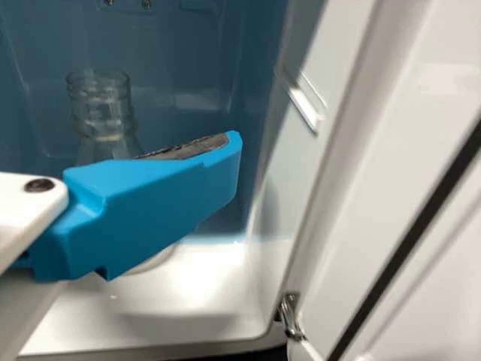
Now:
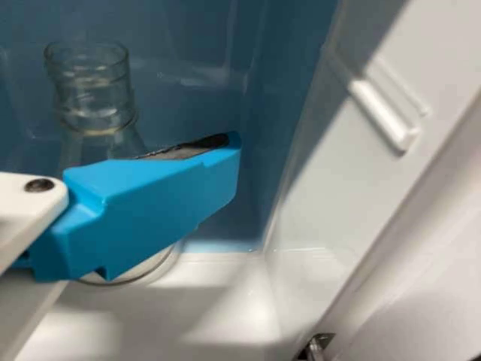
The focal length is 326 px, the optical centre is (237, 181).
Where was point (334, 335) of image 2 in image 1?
[299, 294]
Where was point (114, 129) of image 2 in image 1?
[119, 136]
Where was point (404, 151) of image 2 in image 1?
[318, 133]
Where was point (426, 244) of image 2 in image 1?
[342, 200]
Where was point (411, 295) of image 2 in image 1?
[339, 243]
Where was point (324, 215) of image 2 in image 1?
[282, 195]
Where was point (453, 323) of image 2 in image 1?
[364, 255]
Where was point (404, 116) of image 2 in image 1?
[316, 109]
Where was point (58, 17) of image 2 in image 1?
[72, 55]
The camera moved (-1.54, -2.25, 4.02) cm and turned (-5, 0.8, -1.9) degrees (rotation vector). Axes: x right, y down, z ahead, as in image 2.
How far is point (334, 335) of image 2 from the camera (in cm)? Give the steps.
In image 1: (299, 294)
Lens distortion: small
Without the rotation = (299, 294) rotated by (5, -0.8, 1.9) degrees = (290, 265)
Parallax in y = 265 - 335 = -70 px
Pixels from centre = 265 - 181 = 84 px
Depth = (focal length × move down - pixels from centre × move ahead) / parallax = (326 × (-2.25) - 84 × 4.02) / (-70) = (-733.5 - 337.68) / (-70) = -1071.18 / (-70) = 15.3 cm
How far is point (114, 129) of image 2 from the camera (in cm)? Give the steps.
In image 1: (119, 136)
Lens distortion: small
Without the rotation = (119, 136) rotated by (5, -0.8, 1.9) degrees = (114, 102)
Parallax in y = 102 - 129 = -27 px
Pixels from centre = 102 - 181 = -79 px
Depth = (focal length × move down - pixels from centre × move ahead) / parallax = (326 × (-2.25) - (-79) × 4.02) / (-27) = (-733.5 - (-317.58)) / (-27) = -415.92 / (-27) = 15.4 cm
